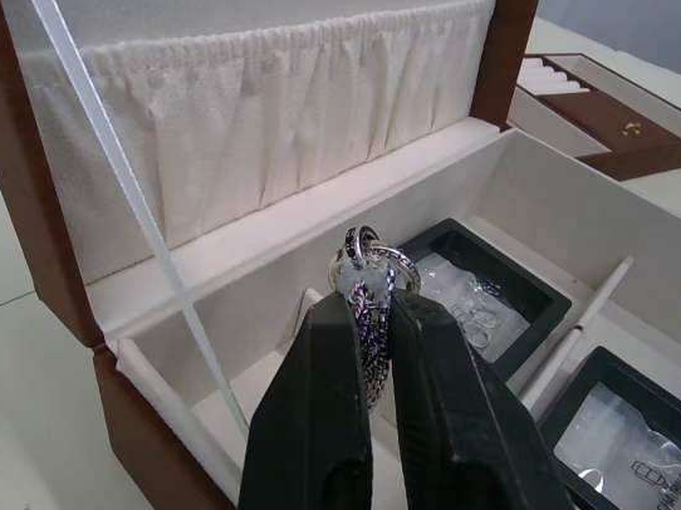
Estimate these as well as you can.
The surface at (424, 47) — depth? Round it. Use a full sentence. From where the picture was taken, the surface at (424, 47) is about 20 centimeters away.
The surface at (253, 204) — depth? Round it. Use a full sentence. From where the picture was taken, the surface at (253, 204) is about 16 centimeters away.
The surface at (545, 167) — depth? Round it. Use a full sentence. From where the picture was taken, the surface at (545, 167) is about 25 centimeters away.
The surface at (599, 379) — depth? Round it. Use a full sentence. From where the picture was taken, the surface at (599, 379) is about 20 centimeters away.
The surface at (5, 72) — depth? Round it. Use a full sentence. From where the picture was taken, the surface at (5, 72) is about 8 centimeters away.
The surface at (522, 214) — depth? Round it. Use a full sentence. From where the picture was taken, the surface at (522, 214) is about 26 centimeters away.
